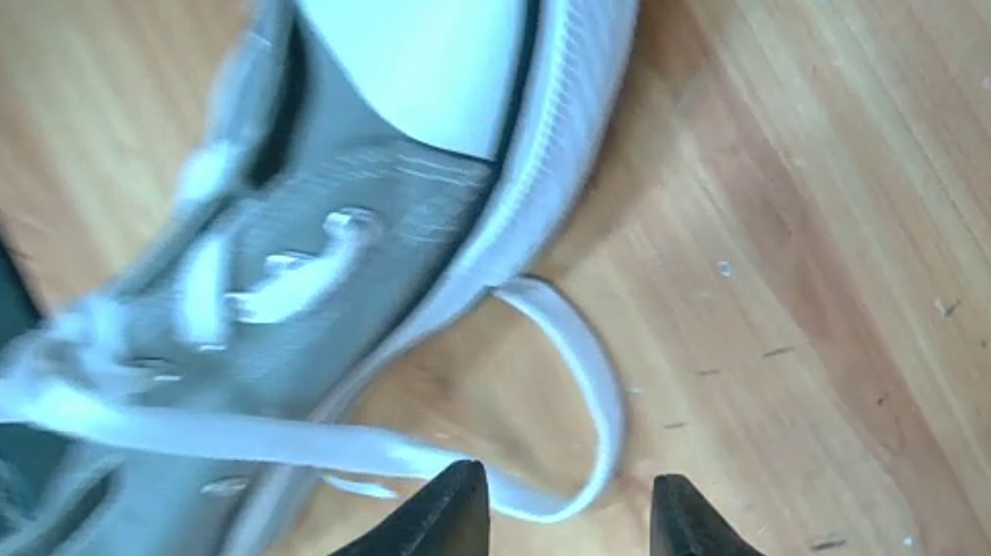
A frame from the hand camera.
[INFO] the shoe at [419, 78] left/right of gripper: Left
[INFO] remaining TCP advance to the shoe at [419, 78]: 6.4 cm
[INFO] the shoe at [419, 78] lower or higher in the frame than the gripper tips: Higher
